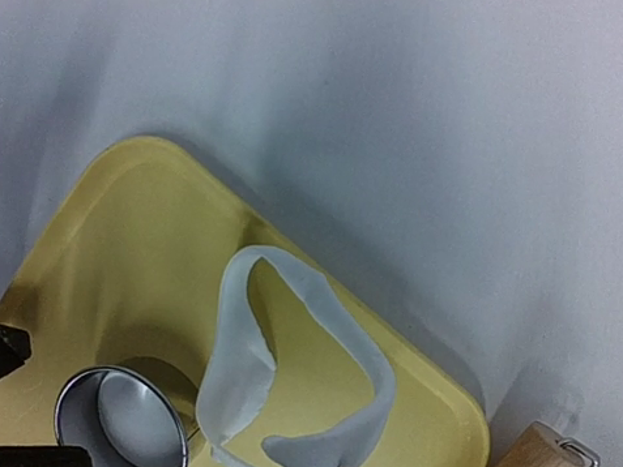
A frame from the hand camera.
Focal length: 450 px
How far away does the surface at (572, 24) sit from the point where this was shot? Maybe 18.9 centimeters.
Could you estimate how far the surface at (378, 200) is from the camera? Somewhere near 18.8 centimeters.
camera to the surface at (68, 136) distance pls I'd say 20.4 centimeters.
